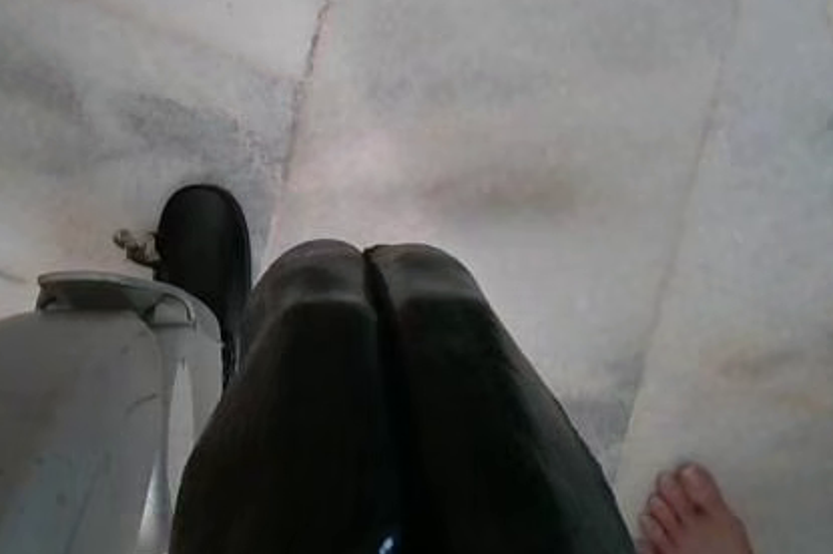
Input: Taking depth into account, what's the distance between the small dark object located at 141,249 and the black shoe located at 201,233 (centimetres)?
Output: 5.4 cm.
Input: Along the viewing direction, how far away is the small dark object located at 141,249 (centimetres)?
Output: 62.9 cm.
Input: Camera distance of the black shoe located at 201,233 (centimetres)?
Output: 60.9 cm.
